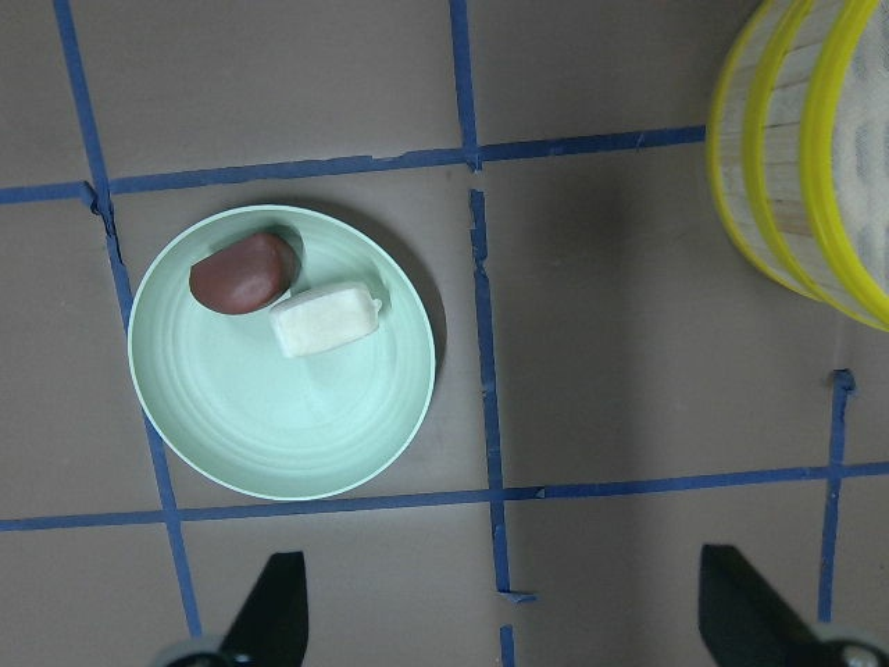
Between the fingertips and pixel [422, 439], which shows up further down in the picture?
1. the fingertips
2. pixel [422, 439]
1
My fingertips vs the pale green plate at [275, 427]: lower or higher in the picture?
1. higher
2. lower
2
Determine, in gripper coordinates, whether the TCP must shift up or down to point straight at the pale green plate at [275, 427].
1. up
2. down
2
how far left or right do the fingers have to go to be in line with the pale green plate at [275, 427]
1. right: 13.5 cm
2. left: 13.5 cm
2
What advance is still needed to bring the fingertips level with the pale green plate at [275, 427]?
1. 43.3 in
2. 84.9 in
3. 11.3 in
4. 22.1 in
3
